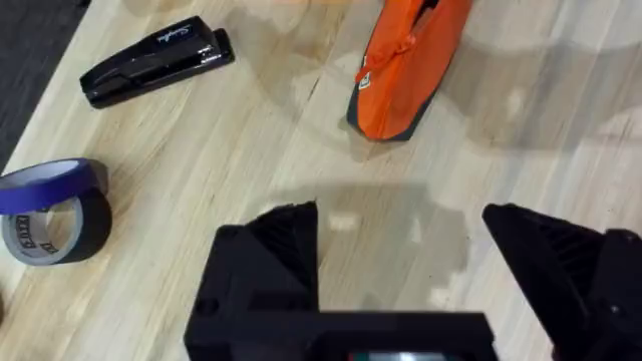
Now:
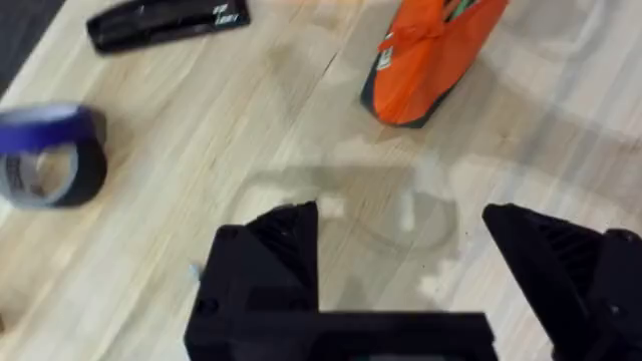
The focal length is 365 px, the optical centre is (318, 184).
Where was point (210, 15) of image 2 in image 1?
[195, 56]
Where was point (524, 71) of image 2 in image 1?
[502, 72]
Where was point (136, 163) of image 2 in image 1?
[139, 208]
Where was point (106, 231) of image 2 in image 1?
[116, 277]
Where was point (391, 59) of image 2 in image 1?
[370, 78]
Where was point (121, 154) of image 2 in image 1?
[124, 202]
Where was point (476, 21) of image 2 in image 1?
[447, 32]
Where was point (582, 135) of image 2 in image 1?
[569, 127]
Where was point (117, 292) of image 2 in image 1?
[133, 336]
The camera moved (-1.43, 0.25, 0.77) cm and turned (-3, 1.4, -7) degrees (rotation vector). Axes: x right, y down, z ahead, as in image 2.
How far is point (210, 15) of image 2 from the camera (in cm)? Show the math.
Same point in image 1: (195, 56)
Lens distortion: small
Corrected for the turn = (195, 56) rotated by (3, -1.4, 7) degrees = (201, 18)
Shift in x = 201 - 210 = -9 px, too small to triangulate
Depth by eye ~ 40.8 cm
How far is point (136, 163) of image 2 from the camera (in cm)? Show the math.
Same point in image 1: (139, 208)
Lens distortion: small
Corrected for the turn = (139, 208) rotated by (3, -1.4, 7) degrees = (127, 166)
Shift in x = 127 - 136 = -9 px, too small to triangulate
Depth by eye ~ 41.8 cm
